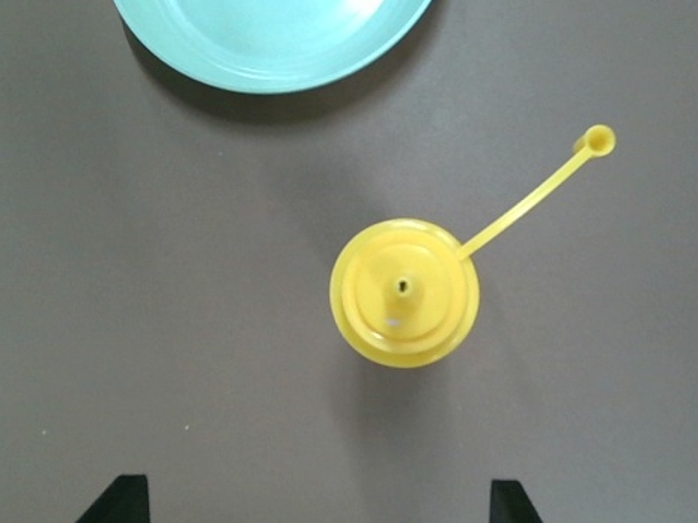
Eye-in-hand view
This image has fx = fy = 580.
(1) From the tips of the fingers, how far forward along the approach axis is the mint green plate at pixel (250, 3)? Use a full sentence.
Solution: The fingertips would draw level with the mint green plate at pixel (250, 3) after a forward move of 19.8 cm.
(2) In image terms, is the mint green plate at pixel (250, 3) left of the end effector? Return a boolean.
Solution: true
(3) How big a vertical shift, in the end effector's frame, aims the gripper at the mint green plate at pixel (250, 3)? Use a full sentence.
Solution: On the wrist cam picture, the mint green plate at pixel (250, 3) is away from where the fingers aim, vertically, by 20.0 cm up.
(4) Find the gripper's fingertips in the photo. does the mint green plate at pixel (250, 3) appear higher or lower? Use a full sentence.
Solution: The mint green plate at pixel (250, 3) is higher in the photo.
